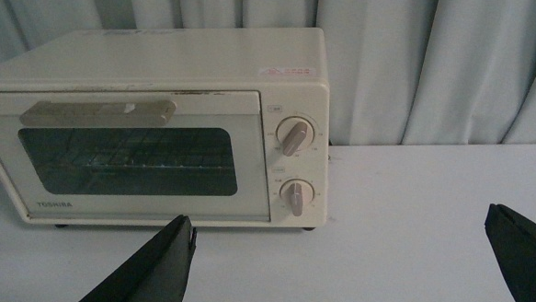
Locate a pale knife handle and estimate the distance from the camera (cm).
Can't see any pale knife handle
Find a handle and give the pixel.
column 97, row 110
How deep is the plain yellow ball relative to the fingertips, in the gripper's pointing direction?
No plain yellow ball visible
